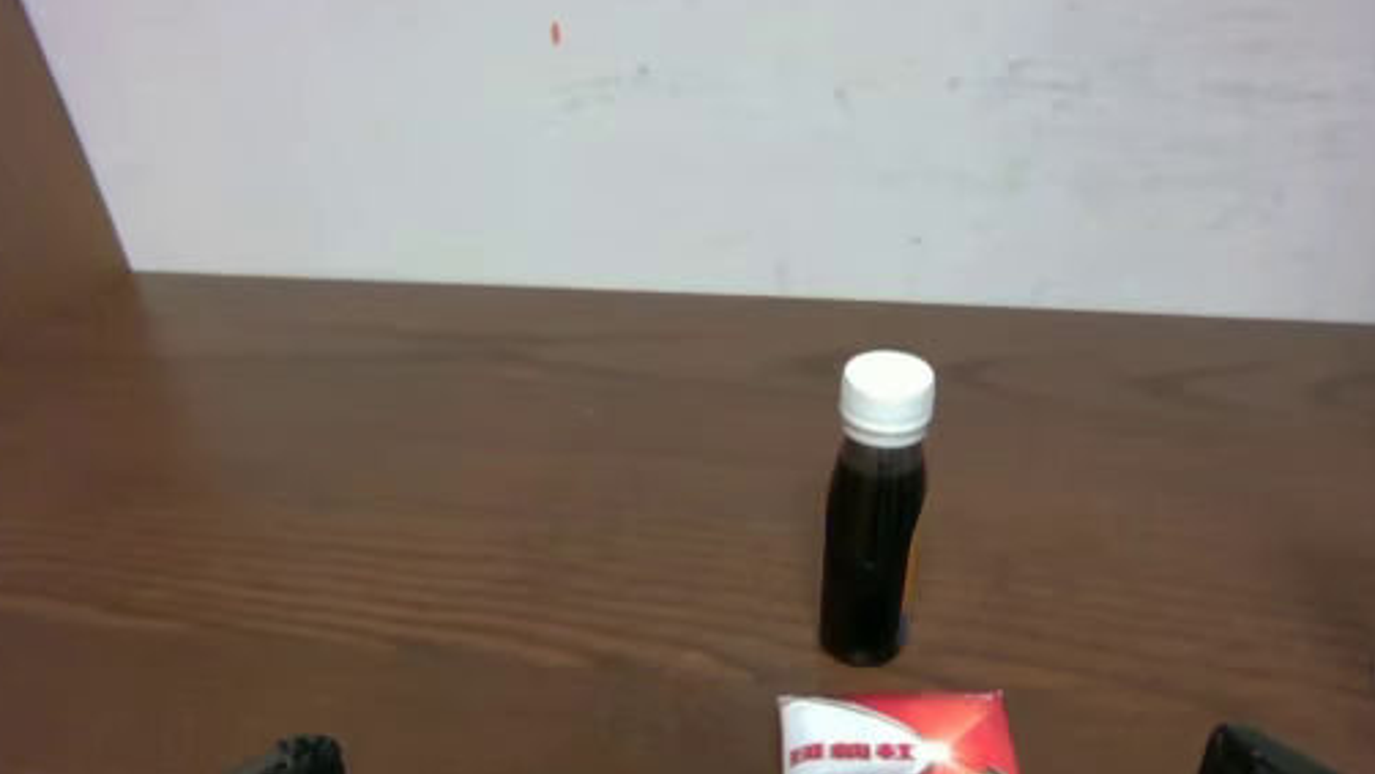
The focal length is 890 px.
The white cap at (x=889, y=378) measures 1 inch across.
